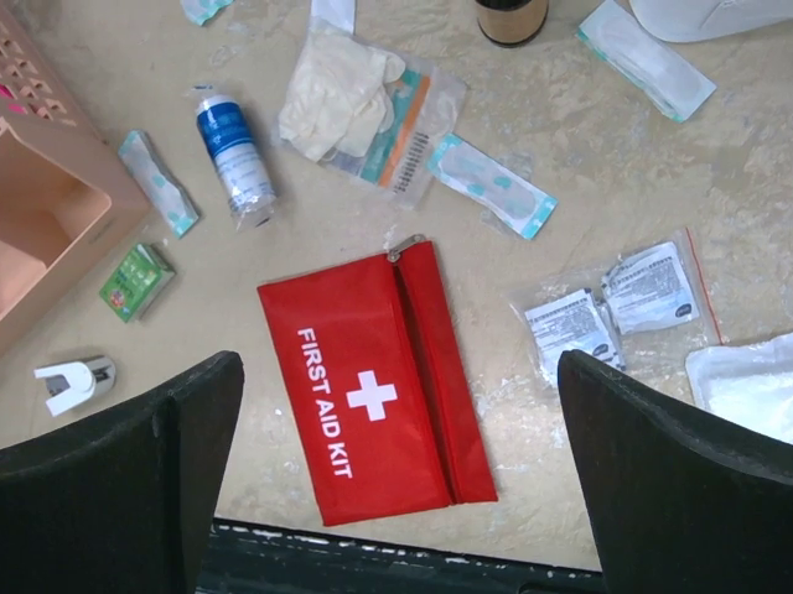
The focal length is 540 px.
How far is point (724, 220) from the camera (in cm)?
33.4
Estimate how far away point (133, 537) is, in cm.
9.0
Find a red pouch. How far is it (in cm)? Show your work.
Pixel: (361, 324)
Opposite edges: (345, 265), (408, 512)
Span in the image = sqrt((408 - 345)^2 + (512 - 265)^2) = 255 px
Physical span: about 18.4 cm
Depth = focal length * physical span / span in the image = 540 * 18.4 / 255 = 39.0 cm
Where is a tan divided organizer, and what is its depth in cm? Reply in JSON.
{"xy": [32, 186], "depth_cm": 41.4}
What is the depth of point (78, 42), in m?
0.433
